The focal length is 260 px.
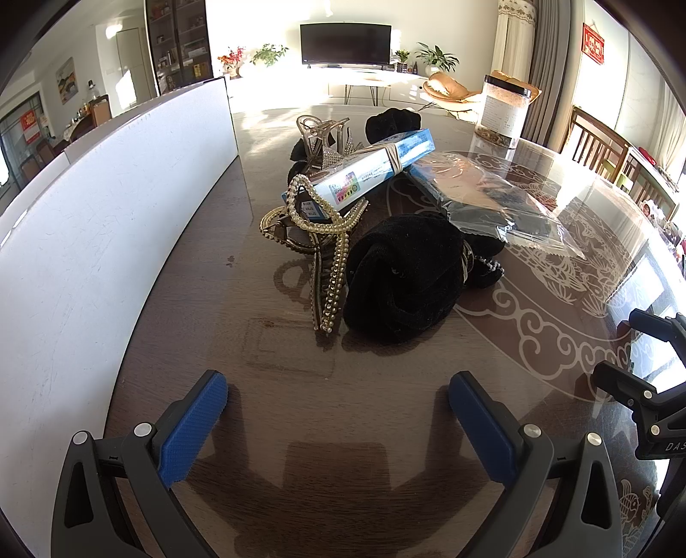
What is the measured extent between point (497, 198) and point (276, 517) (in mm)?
200

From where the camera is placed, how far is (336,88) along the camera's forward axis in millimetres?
2006

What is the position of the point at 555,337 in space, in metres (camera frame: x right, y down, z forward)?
(0.144, 0.026, 0.128)

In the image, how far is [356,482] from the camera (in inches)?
3.61

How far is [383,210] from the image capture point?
0.195 m

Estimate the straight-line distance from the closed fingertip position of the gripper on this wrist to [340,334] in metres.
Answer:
0.016

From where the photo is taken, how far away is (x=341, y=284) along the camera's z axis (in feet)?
0.420

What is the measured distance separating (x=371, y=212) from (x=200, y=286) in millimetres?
134

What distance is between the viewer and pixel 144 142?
0.118 meters

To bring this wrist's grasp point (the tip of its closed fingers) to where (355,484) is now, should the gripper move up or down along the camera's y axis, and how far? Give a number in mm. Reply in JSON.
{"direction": "down", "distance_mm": 44}

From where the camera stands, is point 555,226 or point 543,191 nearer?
point 555,226

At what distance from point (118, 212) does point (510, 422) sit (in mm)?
212

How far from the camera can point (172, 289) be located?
0.152m

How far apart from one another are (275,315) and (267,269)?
35 millimetres

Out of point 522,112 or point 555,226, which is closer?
point 555,226

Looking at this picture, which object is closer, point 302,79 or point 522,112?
point 522,112

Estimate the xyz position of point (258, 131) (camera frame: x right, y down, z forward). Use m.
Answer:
(-0.117, -0.250, 0.329)

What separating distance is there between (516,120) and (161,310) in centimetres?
53.2

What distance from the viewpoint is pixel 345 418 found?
0.109 metres

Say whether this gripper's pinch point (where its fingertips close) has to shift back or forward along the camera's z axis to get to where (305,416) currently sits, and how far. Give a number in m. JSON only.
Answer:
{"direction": "back", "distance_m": 0.021}

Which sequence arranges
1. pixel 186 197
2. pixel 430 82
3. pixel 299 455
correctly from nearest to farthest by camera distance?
pixel 299 455
pixel 186 197
pixel 430 82

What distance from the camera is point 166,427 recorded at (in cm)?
6.5

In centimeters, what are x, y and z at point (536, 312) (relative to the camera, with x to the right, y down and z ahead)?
(13.3, 1.0, 14.0)

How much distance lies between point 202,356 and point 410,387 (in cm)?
10.8

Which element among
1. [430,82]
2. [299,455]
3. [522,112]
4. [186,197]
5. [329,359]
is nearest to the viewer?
[299,455]

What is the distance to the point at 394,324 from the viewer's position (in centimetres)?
11.7

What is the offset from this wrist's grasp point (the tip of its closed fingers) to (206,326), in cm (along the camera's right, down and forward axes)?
(-7.3, -1.8, 0.6)
